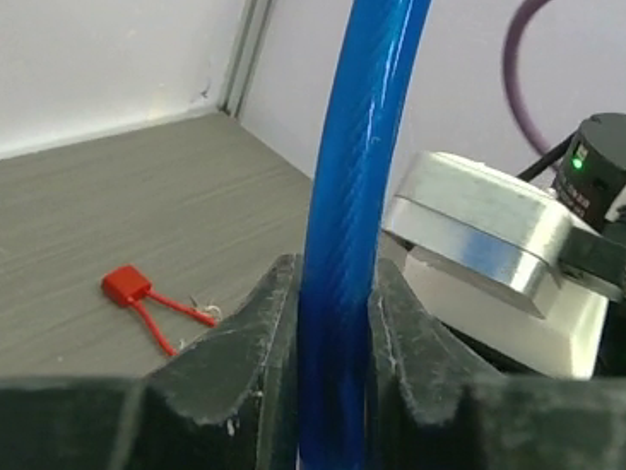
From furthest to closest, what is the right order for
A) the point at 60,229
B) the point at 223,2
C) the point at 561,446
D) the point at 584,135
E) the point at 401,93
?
the point at 223,2, the point at 60,229, the point at 584,135, the point at 401,93, the point at 561,446

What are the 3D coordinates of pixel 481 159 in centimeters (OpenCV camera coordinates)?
(20.2, -9.0, 79.2)

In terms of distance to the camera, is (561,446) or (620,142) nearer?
(561,446)

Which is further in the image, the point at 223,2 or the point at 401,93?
the point at 223,2

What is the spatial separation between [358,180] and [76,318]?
20.89 inches

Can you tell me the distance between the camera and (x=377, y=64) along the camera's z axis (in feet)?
0.357

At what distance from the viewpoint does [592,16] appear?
2.187 feet

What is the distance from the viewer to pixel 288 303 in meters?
0.113

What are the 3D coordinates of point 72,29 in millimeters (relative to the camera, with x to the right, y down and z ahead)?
(-263, -226, 731)

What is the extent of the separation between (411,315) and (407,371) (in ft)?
0.077

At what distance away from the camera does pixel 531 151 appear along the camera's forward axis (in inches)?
29.45

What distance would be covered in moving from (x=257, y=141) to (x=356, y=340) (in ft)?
2.731

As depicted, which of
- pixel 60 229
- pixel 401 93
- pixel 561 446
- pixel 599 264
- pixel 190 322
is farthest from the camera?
pixel 60 229

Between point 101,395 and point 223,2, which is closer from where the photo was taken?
point 101,395

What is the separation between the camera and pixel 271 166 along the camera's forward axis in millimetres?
887

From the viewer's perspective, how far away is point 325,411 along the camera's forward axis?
118 millimetres

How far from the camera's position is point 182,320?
0.626m

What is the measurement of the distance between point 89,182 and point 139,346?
238 mm

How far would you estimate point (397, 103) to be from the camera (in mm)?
111

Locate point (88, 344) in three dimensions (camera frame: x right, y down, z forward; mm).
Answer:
(-188, 91, 574)

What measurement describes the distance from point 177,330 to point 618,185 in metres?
0.471

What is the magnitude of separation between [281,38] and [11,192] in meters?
0.419

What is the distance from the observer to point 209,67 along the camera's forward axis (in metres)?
0.936
